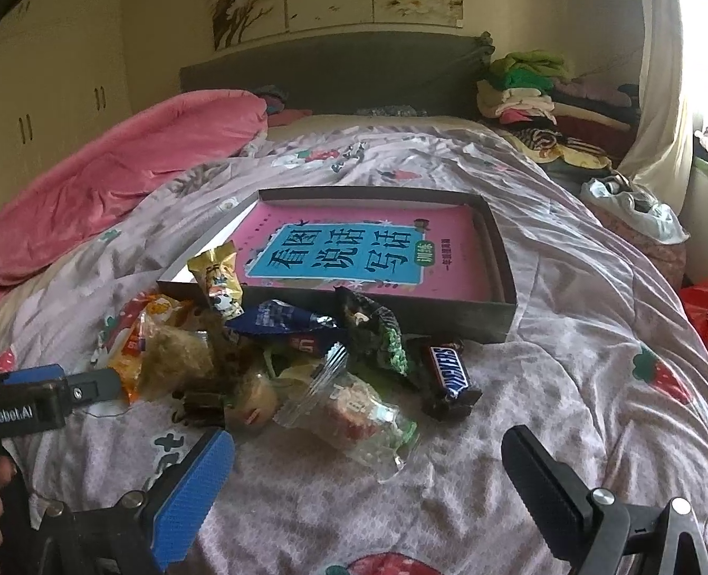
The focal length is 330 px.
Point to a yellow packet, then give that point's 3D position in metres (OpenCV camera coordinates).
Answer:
[218,277], at (-0.095, -0.009, 0.215)

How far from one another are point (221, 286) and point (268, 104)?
206.2 centimetres

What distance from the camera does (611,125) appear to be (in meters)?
1.140

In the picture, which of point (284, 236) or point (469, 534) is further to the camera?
point (284, 236)

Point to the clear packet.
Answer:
(358, 420)

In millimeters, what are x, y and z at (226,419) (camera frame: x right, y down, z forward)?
(-78, 77, 172)

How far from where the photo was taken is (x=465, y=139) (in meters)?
0.859

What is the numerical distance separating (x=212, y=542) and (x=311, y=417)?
0.091 m

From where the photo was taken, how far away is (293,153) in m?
0.731

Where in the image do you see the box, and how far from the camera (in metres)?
[500, 304], 0.202 metres

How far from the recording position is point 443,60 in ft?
5.425

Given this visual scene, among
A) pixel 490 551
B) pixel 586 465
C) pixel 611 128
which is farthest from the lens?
pixel 611 128

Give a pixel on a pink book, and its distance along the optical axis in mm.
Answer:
(363, 251), 326 mm

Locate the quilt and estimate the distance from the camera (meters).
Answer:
(585, 388), 0.171 meters

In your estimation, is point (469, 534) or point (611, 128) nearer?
point (469, 534)

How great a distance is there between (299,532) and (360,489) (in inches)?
1.53

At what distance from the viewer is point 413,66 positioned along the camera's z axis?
1.713 m

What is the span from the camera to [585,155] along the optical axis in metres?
1.238

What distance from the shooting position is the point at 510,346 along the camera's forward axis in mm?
213

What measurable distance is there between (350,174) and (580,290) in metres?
0.419

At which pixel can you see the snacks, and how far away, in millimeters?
[289, 356], 193 millimeters

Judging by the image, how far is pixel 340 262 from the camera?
0.310m

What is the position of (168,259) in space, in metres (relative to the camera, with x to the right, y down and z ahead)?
(-0.234, -0.043, 0.362)
